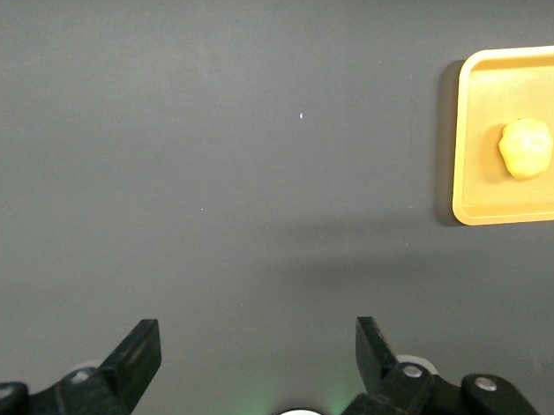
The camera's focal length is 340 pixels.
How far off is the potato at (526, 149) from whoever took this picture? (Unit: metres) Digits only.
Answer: 0.497
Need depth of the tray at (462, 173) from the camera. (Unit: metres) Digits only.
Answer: 0.536
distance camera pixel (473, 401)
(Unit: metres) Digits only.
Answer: 0.091
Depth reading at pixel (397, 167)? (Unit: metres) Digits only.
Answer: 0.552
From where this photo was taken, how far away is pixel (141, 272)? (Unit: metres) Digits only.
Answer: 0.584
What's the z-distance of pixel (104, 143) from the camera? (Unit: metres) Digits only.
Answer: 0.537
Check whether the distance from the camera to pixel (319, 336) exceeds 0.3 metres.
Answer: yes
